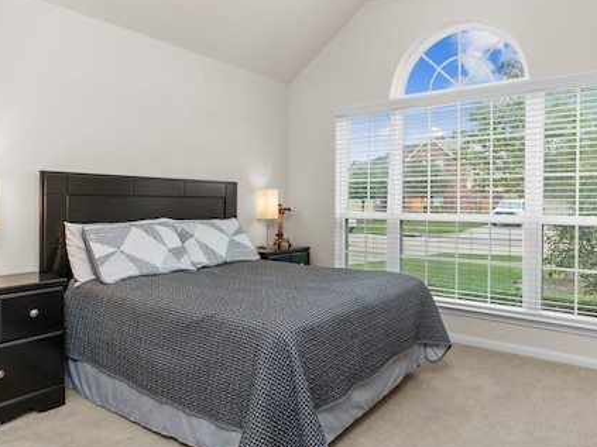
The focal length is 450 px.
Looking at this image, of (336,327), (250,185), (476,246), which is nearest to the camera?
(336,327)

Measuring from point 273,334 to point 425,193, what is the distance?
7.90 ft

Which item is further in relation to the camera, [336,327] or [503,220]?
[503,220]

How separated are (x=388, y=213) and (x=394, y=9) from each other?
1841 mm

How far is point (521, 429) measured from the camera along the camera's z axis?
224cm

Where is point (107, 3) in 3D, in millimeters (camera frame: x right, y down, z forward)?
(-1305, -1532, 3257)

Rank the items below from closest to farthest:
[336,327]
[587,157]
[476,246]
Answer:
1. [336,327]
2. [587,157]
3. [476,246]

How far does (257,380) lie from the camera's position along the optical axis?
1821 mm

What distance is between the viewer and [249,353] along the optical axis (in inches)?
75.0

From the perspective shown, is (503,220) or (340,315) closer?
(340,315)

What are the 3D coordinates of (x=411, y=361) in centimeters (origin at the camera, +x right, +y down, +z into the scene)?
(72, 87, 284)

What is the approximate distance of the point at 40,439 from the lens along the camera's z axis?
2390 millimetres

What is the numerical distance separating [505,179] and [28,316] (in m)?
3.24

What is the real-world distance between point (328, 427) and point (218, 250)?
1.76m

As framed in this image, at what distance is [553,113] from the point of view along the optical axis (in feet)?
10.1

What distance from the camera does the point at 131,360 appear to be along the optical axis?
240cm

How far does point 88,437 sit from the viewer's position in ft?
7.79

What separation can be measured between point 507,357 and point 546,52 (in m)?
2.28

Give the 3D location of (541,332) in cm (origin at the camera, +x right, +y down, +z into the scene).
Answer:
(181, 81, 322)

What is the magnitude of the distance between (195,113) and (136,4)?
3.15 feet

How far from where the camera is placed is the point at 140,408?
7.99 feet

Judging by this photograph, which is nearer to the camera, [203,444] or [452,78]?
[203,444]

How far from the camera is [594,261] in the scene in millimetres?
2987
